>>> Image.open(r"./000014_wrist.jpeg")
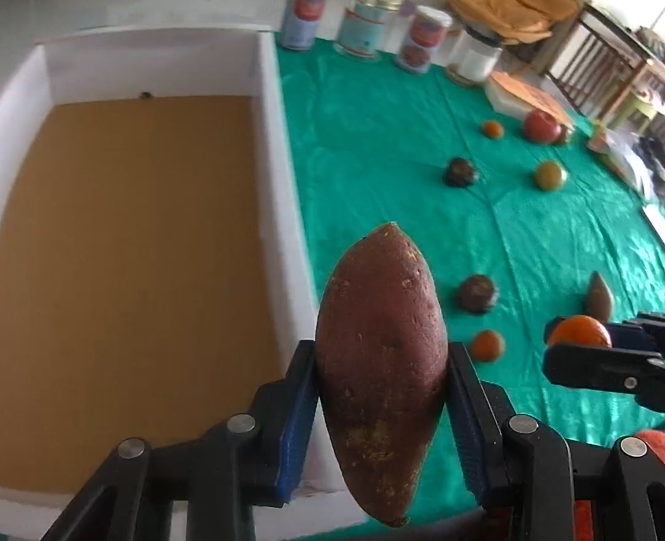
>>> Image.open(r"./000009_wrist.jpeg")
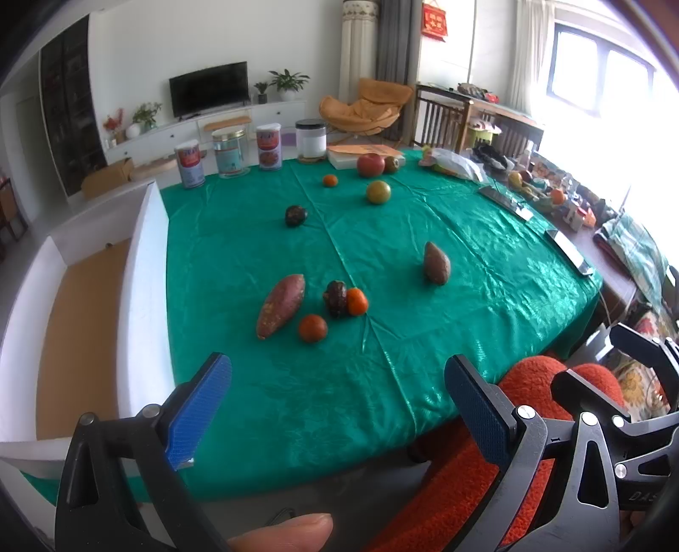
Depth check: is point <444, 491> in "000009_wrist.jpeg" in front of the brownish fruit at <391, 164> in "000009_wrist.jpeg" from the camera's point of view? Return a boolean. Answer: True
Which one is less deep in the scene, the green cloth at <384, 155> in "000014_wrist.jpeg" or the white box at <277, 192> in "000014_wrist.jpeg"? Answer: The white box.
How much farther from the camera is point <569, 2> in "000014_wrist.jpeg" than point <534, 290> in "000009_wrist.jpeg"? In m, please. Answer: 1.218 m.
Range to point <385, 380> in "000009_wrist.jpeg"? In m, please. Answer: 0.260 m.
